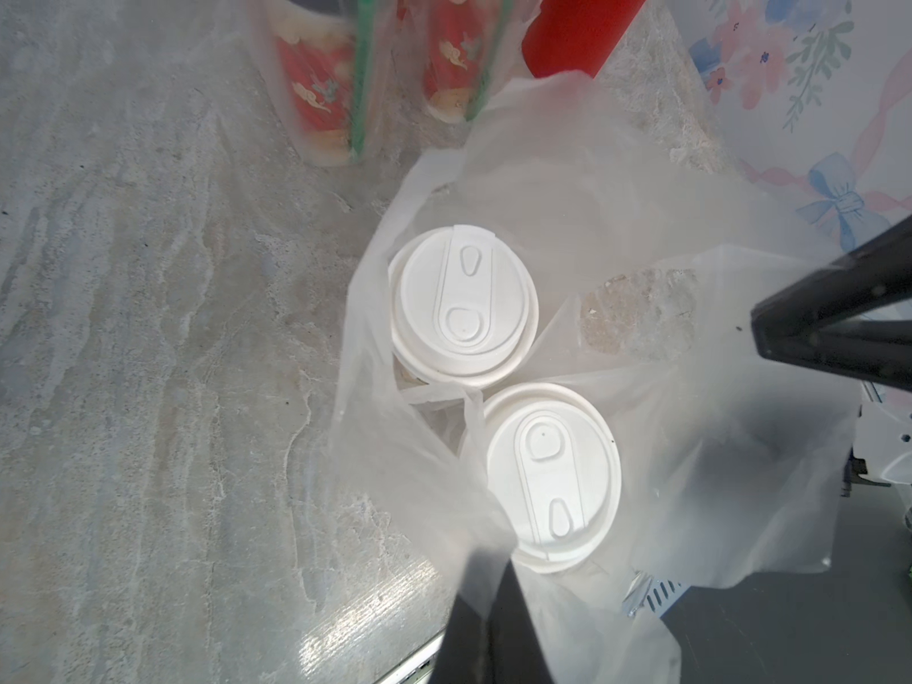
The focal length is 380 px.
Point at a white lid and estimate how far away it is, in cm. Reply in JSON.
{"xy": [555, 466], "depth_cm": 19.2}
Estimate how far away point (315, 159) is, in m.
0.36
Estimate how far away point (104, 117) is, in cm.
31.9
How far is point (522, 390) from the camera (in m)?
0.20
